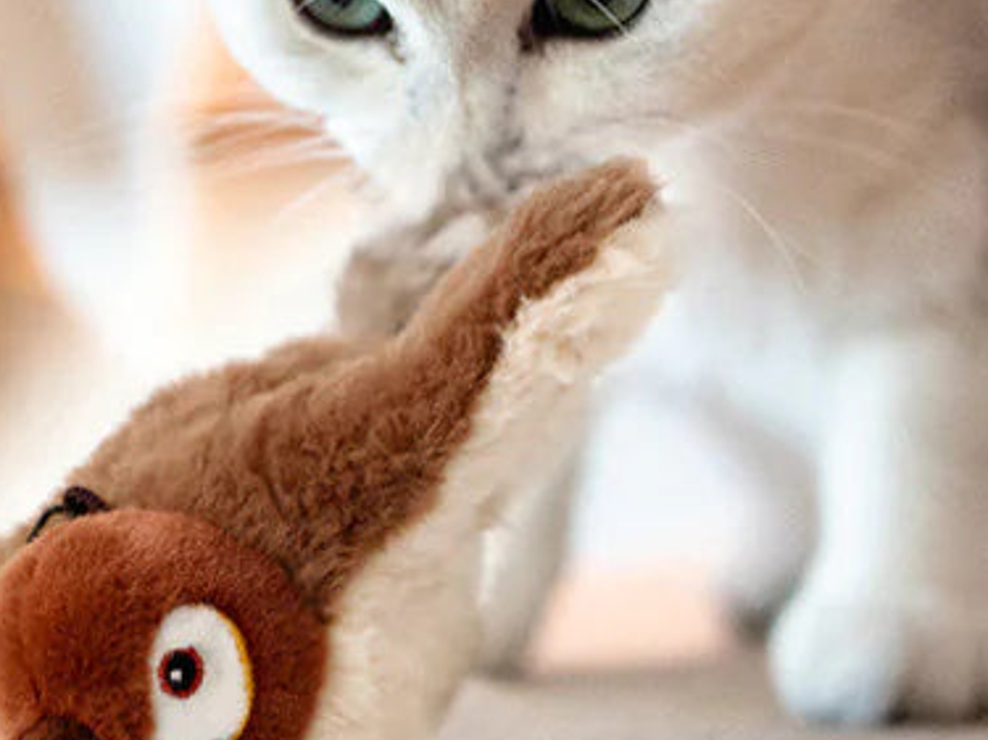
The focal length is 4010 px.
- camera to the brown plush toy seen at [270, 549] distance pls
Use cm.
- Approximately 56.9 centimetres
